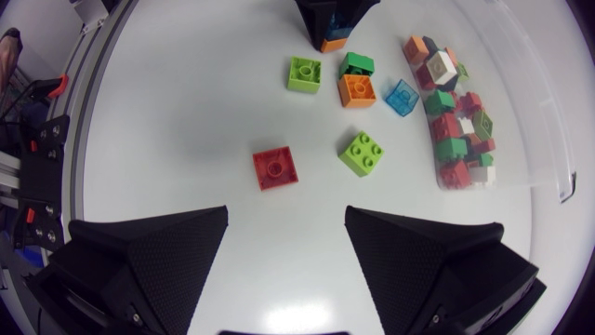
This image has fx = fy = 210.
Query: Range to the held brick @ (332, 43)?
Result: 219 mm.
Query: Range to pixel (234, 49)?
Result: 223 mm.
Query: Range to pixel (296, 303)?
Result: 167 mm.
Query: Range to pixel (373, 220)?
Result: 79 mm.
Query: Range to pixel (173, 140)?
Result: 190 mm.
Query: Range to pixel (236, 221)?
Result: 180 mm.
